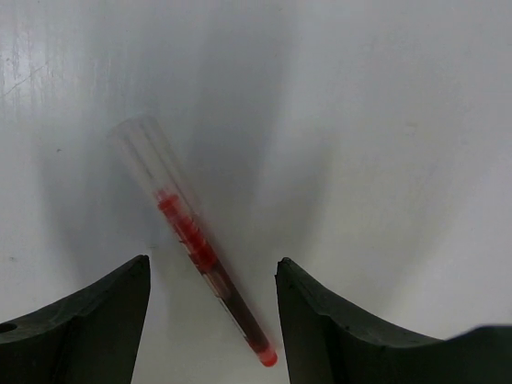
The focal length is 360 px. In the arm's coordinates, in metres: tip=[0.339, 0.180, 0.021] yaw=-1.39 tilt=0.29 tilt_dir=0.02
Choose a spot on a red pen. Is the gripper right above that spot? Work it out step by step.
Red pen: pixel (141, 141)
Where the gripper would land: (211, 253)
Offset right in the picture ≈ -0.023 m
Offset up in the picture ≈ 0.050 m
Picture right, in the arm's axes = (cos(yaw), sin(yaw)) = (cos(-1.39), sin(-1.39)) = (0.180, -0.984)
Picture up, in the arm's axes = (-sin(yaw), cos(yaw)) = (0.984, 0.180)
Move = offset right · picture right + offset up · picture up = -0.023 · (0.180, -0.984) + 0.050 · (0.984, 0.180) = (0.045, 0.032) m
Target = tip + move = (0.339, 0.180) + (0.045, 0.032) = (0.384, 0.212) m
Distance to move = √(0.045² + 0.032²) = 0.055 m
Lined up (within 0.02 m)? 0.055 ≥ 0.02, so no
